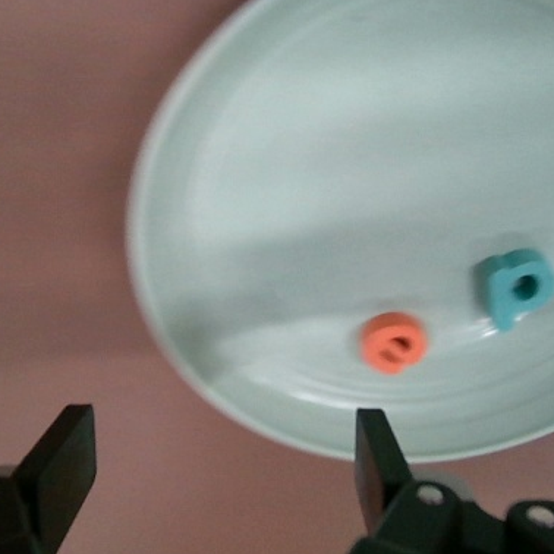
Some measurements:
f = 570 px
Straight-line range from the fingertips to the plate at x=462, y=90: 12.6 cm.
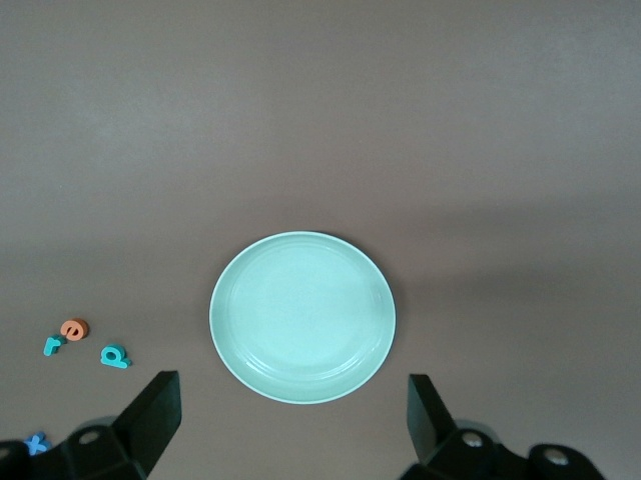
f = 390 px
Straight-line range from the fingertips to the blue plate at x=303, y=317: 27.3 cm.
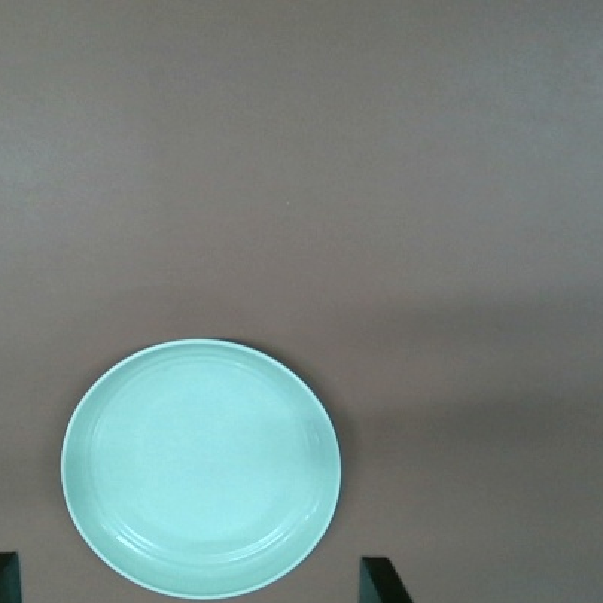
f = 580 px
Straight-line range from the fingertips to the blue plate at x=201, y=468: 26.7 cm.
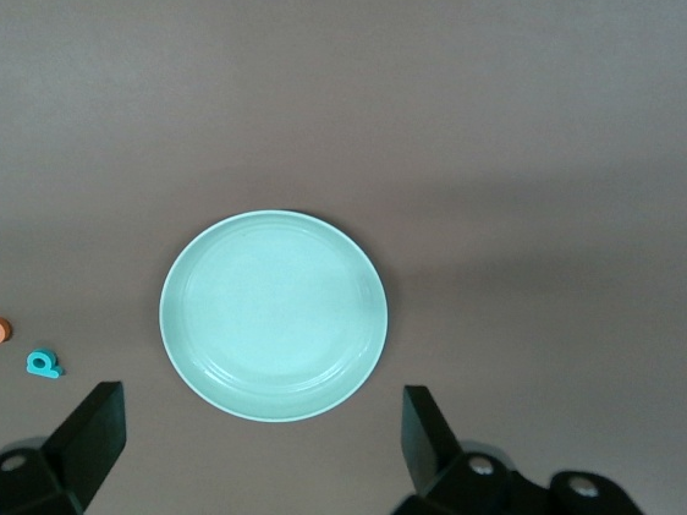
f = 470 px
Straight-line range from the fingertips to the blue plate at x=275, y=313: 27.0 cm.
